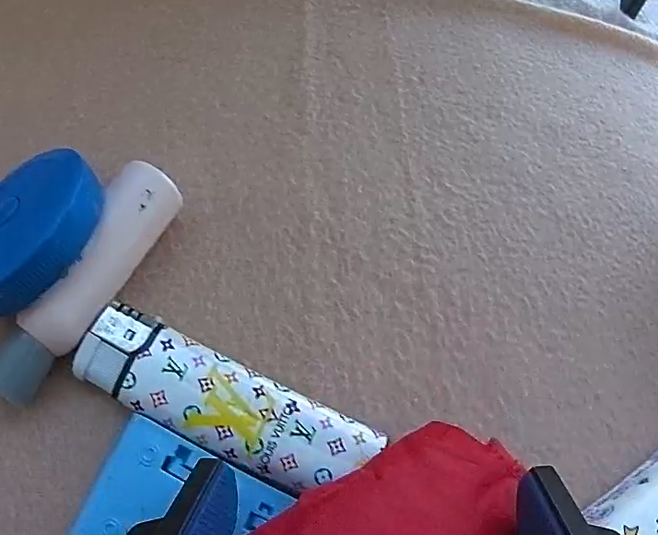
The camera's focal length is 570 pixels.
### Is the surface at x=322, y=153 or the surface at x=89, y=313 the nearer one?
the surface at x=89, y=313

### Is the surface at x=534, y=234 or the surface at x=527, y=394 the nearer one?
the surface at x=527, y=394

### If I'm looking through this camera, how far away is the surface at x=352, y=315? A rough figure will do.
7 inches

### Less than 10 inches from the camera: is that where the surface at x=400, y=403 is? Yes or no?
yes

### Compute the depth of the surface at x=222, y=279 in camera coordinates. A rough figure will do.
6 inches

